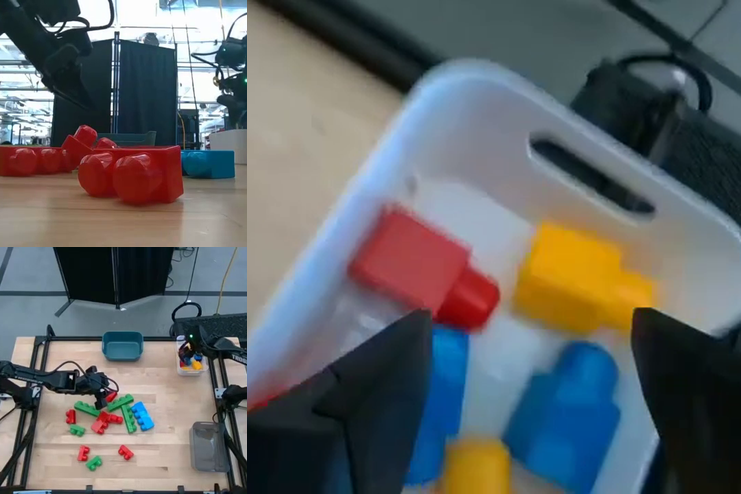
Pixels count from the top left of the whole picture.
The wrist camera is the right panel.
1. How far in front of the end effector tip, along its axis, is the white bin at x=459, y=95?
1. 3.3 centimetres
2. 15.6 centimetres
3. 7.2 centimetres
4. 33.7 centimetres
3. 7.2 centimetres
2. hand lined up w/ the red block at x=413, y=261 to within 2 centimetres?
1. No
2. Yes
1. No
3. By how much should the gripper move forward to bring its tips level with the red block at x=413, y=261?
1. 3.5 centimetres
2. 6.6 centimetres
2. 6.6 centimetres
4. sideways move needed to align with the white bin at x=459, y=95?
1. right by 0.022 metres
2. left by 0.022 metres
2. left by 0.022 metres
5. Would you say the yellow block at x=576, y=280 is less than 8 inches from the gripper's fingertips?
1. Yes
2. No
1. Yes
